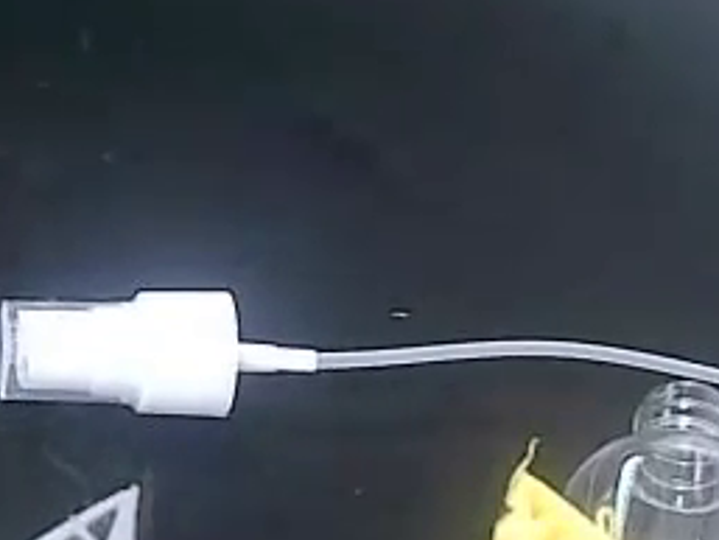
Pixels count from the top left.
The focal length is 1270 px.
Find the distance between the surface at (586, 370) and the surface at (247, 158). Round it. Reply in plain English. The distance separating the surface at (586, 370) and the surface at (247, 158) is roughly 9 cm.
What's the distance to the surface at (85, 275) from the camera position? Round it. Reply in plain English. By my estimate, the surface at (85, 275) is 25 cm from the camera.
Estimate the camera's range to the surface at (440, 228). Round it. Reply in plain English. The surface at (440, 228) has a depth from the camera of 30 cm.
The surface at (658, 29) or the surface at (586, 370): which one is nearer the camera? Reply in plain English. Between the surface at (658, 29) and the surface at (586, 370), the one closer to the camera is the surface at (586, 370).
